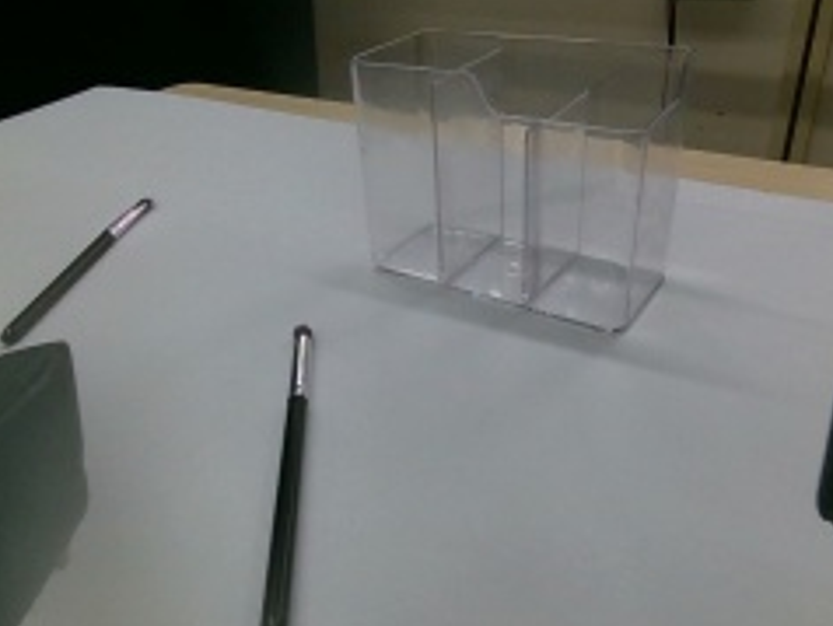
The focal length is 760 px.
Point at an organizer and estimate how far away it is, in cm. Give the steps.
Location: (519, 173)
Edges: (363, 163), (673, 193)
Apparent size = sqrt((673 - 363)^2 + (193 - 163)^2) = 311 px
Real size ≈ 13.1 cm
Depth = focal length * real size / apparent size = 760 * 13.1 / 311 = 32.0 cm
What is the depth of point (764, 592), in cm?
20.2
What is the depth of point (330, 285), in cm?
36.3
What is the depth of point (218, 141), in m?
0.56
